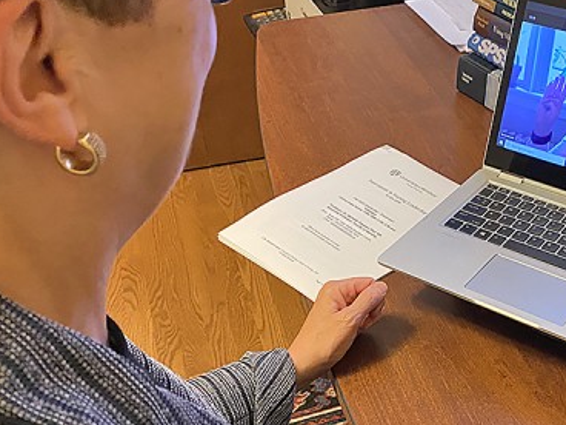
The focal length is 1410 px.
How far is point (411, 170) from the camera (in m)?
1.601
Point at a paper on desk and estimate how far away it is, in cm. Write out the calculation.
Pixel: (339, 219)
Edges: (246, 256), (446, 179)
Size in pixels = sqrt((446 - 246)^2 + (256 - 179)^2) = 214 px
Physical size: about 23.2 cm
Distance = focal length * physical size / size in pixels = 1410 * 23.2 / 214 = 152.9 cm
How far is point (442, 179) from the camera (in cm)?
158.2
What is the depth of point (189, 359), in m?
2.403
